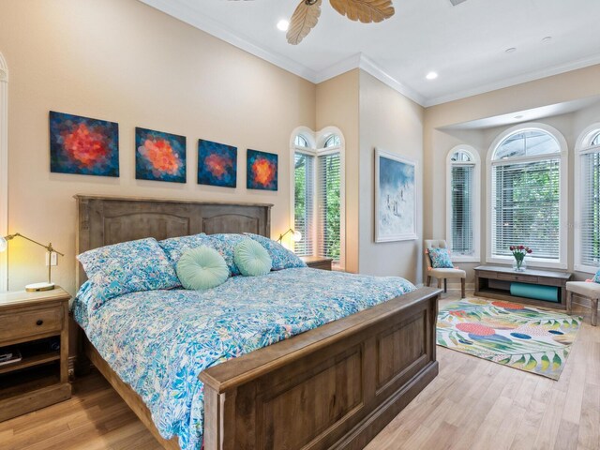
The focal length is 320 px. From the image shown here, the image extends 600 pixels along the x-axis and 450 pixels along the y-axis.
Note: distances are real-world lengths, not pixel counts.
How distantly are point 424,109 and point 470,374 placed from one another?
455 centimetres

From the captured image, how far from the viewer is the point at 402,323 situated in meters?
2.19

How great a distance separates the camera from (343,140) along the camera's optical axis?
441 centimetres

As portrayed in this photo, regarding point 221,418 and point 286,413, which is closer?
point 221,418

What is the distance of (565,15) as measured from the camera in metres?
3.34

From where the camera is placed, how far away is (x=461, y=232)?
5836 millimetres

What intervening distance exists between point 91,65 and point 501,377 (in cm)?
426

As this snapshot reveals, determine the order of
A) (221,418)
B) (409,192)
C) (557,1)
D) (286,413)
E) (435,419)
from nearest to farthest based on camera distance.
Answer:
(221,418)
(286,413)
(435,419)
(557,1)
(409,192)

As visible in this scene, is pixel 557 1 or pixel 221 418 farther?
pixel 557 1

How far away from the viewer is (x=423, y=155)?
18.7 feet

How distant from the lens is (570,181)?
4852mm

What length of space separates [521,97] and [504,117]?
358mm

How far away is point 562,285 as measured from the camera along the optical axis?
179 inches

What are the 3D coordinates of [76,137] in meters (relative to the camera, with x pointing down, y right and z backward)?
(-0.71, -1.82, -2.64)

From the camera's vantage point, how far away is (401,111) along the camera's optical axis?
201 inches

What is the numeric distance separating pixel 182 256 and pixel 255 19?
263 centimetres

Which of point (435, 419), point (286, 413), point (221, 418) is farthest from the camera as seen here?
point (435, 419)

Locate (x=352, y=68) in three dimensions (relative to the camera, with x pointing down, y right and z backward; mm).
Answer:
(-2064, 688, -4281)

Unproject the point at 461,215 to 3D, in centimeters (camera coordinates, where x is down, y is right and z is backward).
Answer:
(-18, 291, -583)

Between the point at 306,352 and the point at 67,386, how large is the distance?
194 centimetres

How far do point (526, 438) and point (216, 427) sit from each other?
186 cm

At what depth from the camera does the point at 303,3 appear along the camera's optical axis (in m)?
2.10

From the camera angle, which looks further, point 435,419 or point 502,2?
point 502,2
